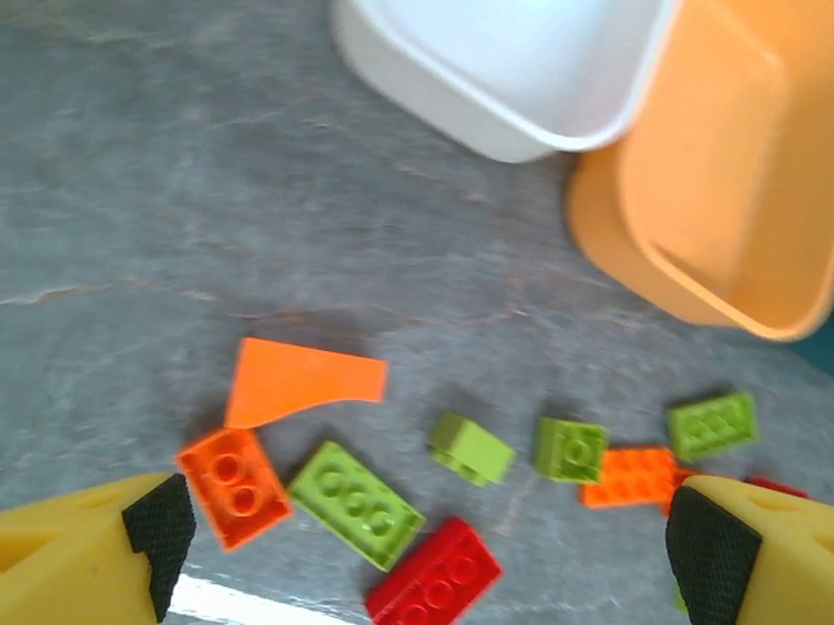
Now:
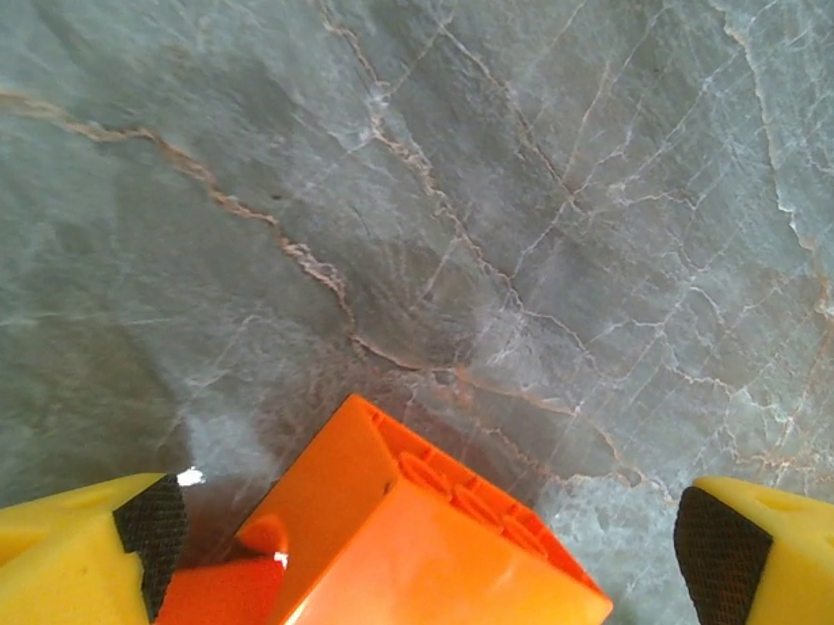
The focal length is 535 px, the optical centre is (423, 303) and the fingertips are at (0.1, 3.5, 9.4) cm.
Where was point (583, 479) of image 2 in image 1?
[385, 334]
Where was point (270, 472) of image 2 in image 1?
[226, 384]
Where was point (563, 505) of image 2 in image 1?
[383, 350]
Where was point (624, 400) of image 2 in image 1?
[381, 288]
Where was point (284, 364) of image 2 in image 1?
[209, 336]
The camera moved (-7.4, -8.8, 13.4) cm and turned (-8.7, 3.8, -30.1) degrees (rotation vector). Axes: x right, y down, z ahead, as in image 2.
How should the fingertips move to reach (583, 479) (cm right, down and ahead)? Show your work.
Match in image 1: (385, 334)
Lens distortion: small
Corrected for the turn = (385, 334) rotated by (8.7, -3.8, 30.1) degrees = (361, 223)
Parallax in y = 223 − 479 = -256 px
Pixels from centre = 223 − 303 = -80 px
Depth = (focal length × move down − pixels from centre × move ahead) ÷ parallax = (535 × (-8.8) − (-80) × 13.4) ÷ (-256) = (-4708 − (-1072)) ÷ (-256) = -3636 ÷ (-256) = 14.2 cm
Right of the camera = (x − centre x) × depth ÷ focal length = (583 − 423) × 14.2 ÷ 535 = 4.2 cm
Down from the camera = (y − centre y) × depth ÷ focal length = (479 − 303) × 14.2 ÷ 535 = 4.7 cm
Offset = (right, down, depth) − fingertips = (4.2, 4.7, 14.2) − (0.1, 3.5, 9.4) = (4.1, 1.2, 4.8) cm
Is that point where the fingertips would close? no
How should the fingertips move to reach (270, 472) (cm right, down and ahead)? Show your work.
Match in image 1: (226, 384)
Lens distortion: small
Corrected for the turn = (226, 384) rotated by (8.7, -3.8, 30.1) degrees = (192, 185)
Parallax in y = 185 − 472 = -287 px
Pixels from centre = 185 − 303 = -118 px
Depth = (focal length × move down − pixels from centre × move ahead) ÷ parallax = (535 × (-8.8) − (-118) × 13.4) ÷ (-287) = (-4708 − (-1581.2)) ÷ (-287) = -3126.8 ÷ (-287) = 10.9 cm
Right of the camera = (x − centre x) × depth ÷ focal length = (270 − 423) × 10.9 ÷ 535 = -3.1 cm
Down from the camera = (y − centre y) × depth ÷ focal length = (472 − 303) × 10.9 ÷ 535 = 3.4 cm
Offset = (right, down, depth) − fingertips = (-3.1, 3.4, 10.9) − (0.1, 3.5, 9.4) = (-3.2, -0.1, 1.5) cm
Is that point where the fingertips would close? maybe
